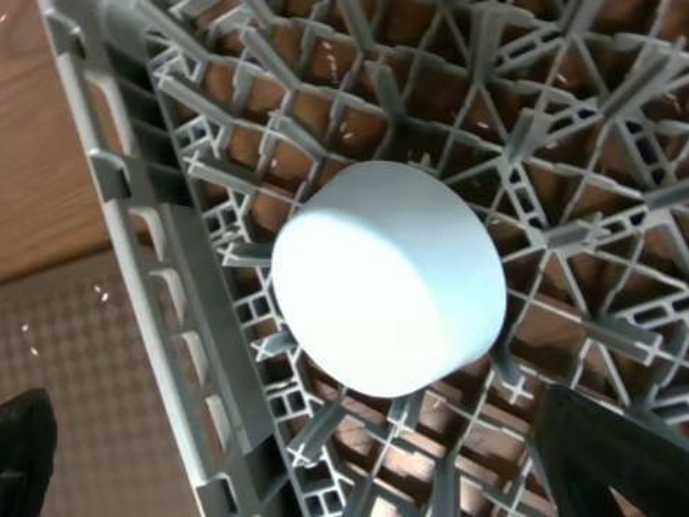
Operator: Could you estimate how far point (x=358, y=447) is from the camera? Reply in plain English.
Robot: In camera coordinates, point (x=358, y=447) has a depth of 30.8 cm.
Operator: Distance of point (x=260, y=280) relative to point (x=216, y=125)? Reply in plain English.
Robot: Going straight from point (x=216, y=125) to point (x=260, y=280) covers 11.6 cm.
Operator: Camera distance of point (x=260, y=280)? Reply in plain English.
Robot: Along the camera's viewing axis, point (x=260, y=280) is 31.3 cm out.
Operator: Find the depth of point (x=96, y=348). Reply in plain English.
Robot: Point (x=96, y=348) lies at roughly 35.8 cm from the camera.
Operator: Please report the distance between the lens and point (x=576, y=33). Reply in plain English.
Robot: The estimated depth of point (x=576, y=33) from the camera is 27.0 cm.
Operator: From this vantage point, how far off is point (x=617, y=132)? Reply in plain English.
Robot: The camera is separated from point (x=617, y=132) by 26.8 cm.
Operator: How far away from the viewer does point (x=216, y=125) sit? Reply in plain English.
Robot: The camera is separated from point (x=216, y=125) by 32.5 cm.
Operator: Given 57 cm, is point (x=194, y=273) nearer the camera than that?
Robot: Yes.
